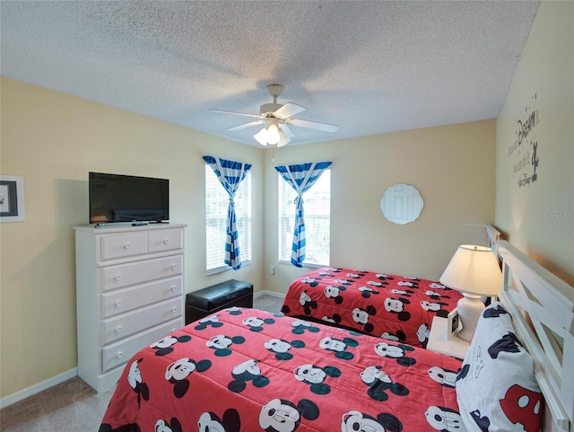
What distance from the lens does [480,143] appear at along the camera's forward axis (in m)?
3.13

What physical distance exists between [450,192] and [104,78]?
364 centimetres

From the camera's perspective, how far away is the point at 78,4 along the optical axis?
1.33 meters

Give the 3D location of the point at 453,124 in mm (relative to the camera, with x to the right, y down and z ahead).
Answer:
(1961, -1078, 3256)

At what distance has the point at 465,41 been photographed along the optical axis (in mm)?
1617

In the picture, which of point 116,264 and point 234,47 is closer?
point 234,47

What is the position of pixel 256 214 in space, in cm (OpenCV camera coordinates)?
(-51, -3, 456)

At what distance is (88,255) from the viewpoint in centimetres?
229

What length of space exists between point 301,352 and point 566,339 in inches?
50.1

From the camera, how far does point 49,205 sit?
7.63 feet

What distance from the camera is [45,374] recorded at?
7.64ft

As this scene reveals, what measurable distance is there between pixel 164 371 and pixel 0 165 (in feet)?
6.61

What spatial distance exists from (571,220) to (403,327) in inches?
71.8

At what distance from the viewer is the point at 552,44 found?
1.17 meters

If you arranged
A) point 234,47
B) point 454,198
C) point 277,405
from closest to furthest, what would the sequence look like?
point 277,405, point 234,47, point 454,198

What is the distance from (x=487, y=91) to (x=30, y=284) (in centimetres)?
409

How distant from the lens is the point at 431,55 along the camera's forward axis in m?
1.76

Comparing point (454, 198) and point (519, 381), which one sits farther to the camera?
point (454, 198)

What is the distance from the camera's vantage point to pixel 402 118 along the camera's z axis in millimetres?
3035

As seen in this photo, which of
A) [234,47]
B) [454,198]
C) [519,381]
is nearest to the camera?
[519,381]

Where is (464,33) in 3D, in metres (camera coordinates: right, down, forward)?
(0.99, -1.02, 1.54)

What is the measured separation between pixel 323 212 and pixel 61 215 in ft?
10.2
